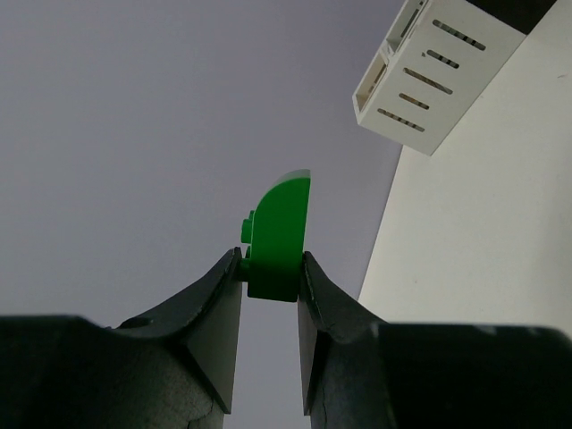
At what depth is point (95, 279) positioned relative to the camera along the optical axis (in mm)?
518

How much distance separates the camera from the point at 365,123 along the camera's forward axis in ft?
1.680

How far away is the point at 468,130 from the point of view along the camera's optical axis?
46.9cm

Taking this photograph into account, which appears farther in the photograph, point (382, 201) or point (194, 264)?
point (382, 201)

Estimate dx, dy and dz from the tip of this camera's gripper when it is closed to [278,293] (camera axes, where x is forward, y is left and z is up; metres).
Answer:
(-0.017, -0.003, -0.011)

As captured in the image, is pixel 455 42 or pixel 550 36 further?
pixel 455 42

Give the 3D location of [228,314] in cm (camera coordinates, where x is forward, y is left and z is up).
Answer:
(10.5, 1.7, -2.9)

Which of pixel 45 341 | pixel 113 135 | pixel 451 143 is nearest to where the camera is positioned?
pixel 45 341

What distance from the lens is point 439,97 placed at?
0.479m

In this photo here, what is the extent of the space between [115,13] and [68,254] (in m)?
0.382

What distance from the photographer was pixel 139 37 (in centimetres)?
55.5

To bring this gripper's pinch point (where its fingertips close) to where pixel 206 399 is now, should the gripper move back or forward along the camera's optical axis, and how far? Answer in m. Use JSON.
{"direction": "back", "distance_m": 0.072}

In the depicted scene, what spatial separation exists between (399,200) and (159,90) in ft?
1.412

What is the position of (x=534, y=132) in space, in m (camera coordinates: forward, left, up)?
(0.361, -0.260, 0.088)

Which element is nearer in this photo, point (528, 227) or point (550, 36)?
point (528, 227)

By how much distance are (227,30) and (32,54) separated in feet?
0.979

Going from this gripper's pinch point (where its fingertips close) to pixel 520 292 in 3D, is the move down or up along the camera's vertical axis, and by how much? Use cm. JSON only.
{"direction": "down", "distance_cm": 5.1}

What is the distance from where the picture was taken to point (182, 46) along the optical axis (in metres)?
0.572

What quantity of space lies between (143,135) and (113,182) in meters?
0.087

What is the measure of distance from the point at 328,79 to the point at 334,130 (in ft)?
0.308

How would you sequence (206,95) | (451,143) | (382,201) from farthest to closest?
(382,201) → (206,95) → (451,143)

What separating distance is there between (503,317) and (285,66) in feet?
1.642

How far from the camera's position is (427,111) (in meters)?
0.492

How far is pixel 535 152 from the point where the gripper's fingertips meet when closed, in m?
0.340

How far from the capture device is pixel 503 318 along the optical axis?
1.050 feet

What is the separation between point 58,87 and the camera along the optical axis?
52.3 centimetres

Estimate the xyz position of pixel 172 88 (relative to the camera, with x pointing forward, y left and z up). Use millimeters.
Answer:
(563, 182, 207)
